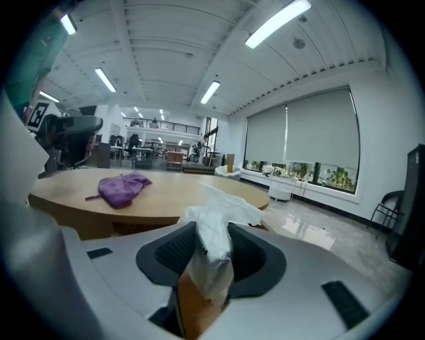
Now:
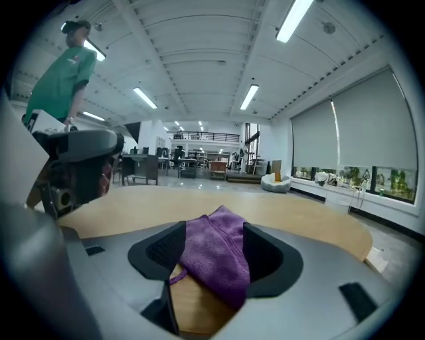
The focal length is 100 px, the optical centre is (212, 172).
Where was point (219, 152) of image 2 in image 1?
[179, 143]
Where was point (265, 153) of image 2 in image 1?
[221, 146]
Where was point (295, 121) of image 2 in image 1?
[250, 120]
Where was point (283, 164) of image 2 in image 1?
[236, 157]
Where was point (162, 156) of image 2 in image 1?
[115, 145]
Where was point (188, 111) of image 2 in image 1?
[148, 98]
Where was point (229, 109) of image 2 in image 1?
[190, 101]
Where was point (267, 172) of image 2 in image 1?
[222, 164]
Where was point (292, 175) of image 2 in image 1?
[243, 167]
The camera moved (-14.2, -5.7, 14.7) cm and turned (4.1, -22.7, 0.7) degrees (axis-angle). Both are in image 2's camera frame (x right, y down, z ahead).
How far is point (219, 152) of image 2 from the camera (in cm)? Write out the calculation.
Same point in image 1: (179, 143)
Lens distortion: small
Without the rotation = (179, 143) rotated by (-4.1, 22.7, -0.7) degrees = (220, 152)
Parallax in x = 220 - 219 = 1 px, too small to triangulate
Depth ≈ 551.3 cm
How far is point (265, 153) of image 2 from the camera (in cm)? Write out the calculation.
Same point in image 1: (221, 146)
Lens distortion: small
Without the rotation = (221, 146) rotated by (-4.1, 22.7, -0.7) degrees = (264, 150)
Parallax in y = 150 - 153 = -3 px, too small to triangulate
Depth ≈ 462.1 cm
